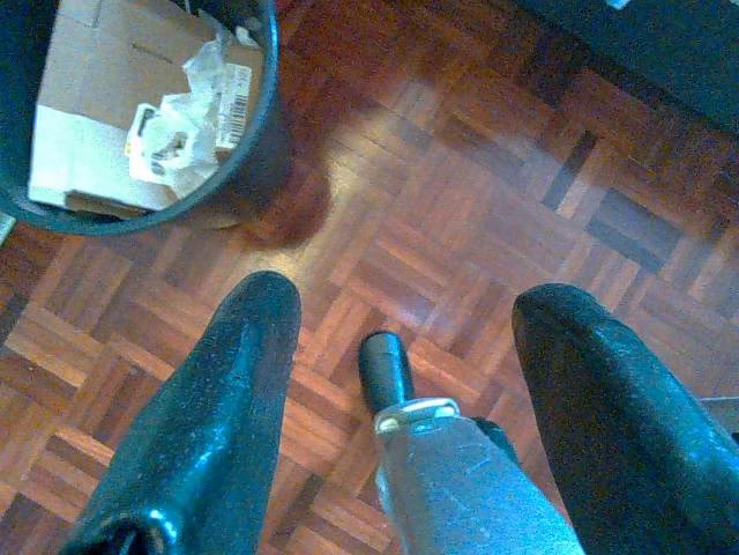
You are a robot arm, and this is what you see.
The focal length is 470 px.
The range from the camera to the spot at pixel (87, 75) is 19 inches.
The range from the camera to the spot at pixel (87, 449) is 26 inches.
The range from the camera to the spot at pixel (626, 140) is 27 inches.
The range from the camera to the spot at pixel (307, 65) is 26 inches.
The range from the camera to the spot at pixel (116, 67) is 19 inches.
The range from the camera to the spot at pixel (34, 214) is 17 inches.
